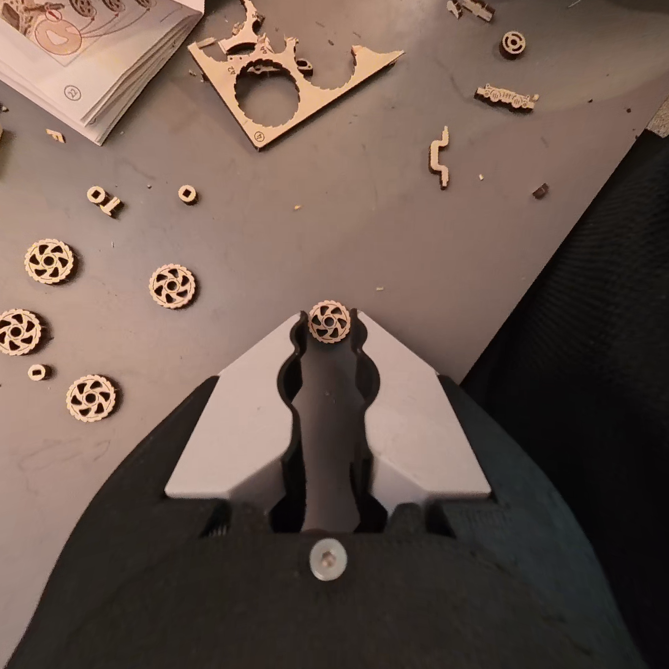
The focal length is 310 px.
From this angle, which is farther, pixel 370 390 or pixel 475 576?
pixel 370 390

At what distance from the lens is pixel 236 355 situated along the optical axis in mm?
150

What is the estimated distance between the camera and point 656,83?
18.5 cm

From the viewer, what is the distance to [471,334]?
0.530 feet

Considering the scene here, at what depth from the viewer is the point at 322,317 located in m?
0.151

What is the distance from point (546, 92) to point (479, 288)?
120 millimetres

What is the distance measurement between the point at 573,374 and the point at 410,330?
0.239 feet

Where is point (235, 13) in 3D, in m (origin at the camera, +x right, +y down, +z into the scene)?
(-0.052, -0.169, 0.168)

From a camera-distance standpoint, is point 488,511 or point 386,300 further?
point 386,300

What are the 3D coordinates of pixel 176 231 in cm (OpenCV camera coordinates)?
(-7.9, -5.1, 15.4)

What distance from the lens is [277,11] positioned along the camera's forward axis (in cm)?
17.0

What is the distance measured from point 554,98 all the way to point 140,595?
26.5 centimetres

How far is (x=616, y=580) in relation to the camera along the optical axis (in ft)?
0.352

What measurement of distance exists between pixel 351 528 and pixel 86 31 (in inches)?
10.42

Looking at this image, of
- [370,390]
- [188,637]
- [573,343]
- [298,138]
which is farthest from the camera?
[298,138]

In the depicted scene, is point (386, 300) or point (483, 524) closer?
point (483, 524)

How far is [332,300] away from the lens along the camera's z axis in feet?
0.516

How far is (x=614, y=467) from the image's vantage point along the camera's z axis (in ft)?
0.374

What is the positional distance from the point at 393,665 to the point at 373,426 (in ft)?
0.142

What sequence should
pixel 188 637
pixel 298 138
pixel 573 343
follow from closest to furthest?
pixel 188 637, pixel 573 343, pixel 298 138

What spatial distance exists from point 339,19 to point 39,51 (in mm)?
145

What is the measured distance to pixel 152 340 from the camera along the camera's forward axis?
0.484 ft

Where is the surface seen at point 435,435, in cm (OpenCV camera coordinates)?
(2.5, 2.5, 7.4)
